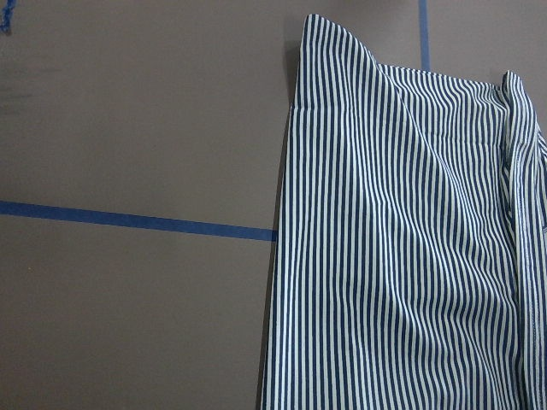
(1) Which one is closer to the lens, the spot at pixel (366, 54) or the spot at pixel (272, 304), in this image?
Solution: spot at pixel (272, 304)
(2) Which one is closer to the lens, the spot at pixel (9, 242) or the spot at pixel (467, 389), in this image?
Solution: spot at pixel (9, 242)
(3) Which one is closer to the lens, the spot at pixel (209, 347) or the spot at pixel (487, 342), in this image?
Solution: spot at pixel (209, 347)
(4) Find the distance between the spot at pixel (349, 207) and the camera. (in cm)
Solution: 35.5
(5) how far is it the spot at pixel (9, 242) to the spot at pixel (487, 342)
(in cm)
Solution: 40.5
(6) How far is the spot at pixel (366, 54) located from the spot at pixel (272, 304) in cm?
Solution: 25.5
